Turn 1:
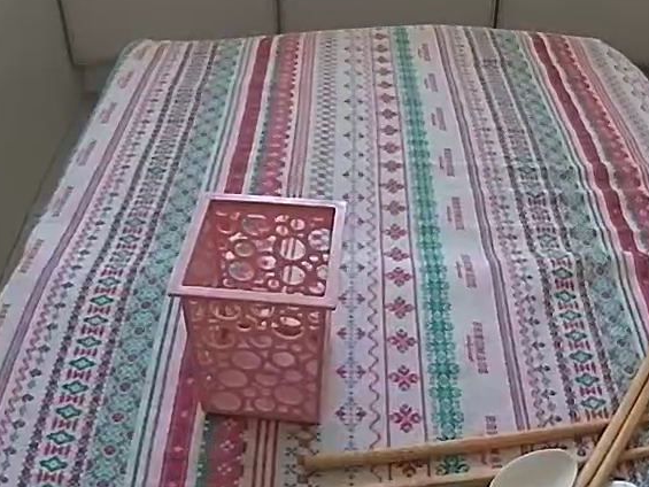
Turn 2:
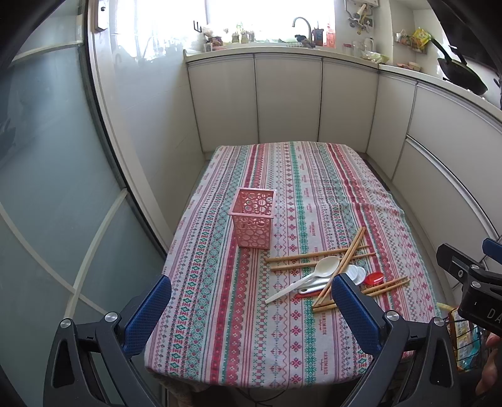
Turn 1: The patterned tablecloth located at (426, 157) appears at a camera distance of 22.8 inches.
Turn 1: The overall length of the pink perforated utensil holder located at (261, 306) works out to 4.8 inches.
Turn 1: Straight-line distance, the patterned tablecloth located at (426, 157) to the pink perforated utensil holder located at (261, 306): 12.5 inches.
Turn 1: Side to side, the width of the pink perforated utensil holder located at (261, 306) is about 2.9 inches.
